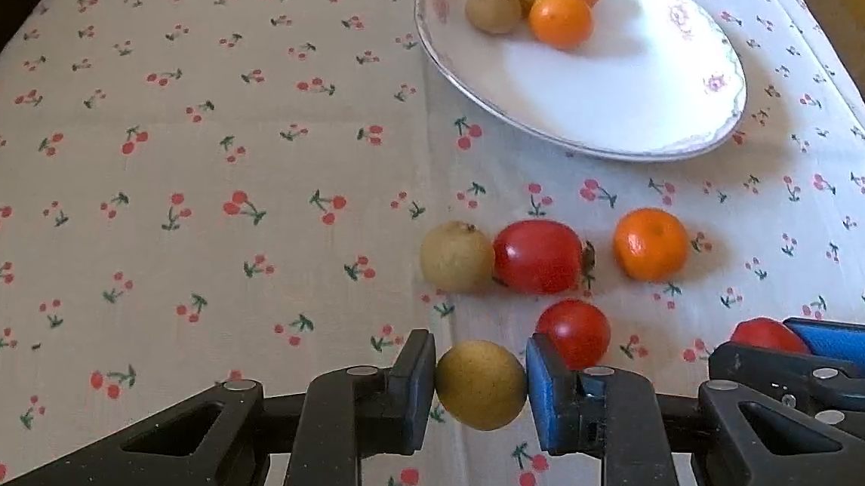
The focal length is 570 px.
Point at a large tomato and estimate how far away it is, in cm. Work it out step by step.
Location: (538, 255)
Edges: (543, 219), (543, 293)
Apparent span = 293 - 219 = 74 px
Physical span ~ 2.9 cm
Distance = focal length * physical span / apparent span = 570 * 2.9 / 74 = 22.3 cm
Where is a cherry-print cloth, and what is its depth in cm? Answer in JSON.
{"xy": [198, 173], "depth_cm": 22.7}
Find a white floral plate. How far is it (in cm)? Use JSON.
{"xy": [656, 85], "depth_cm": 31.1}
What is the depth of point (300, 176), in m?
0.24
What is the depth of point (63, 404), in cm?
16.0
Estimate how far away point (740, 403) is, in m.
0.09
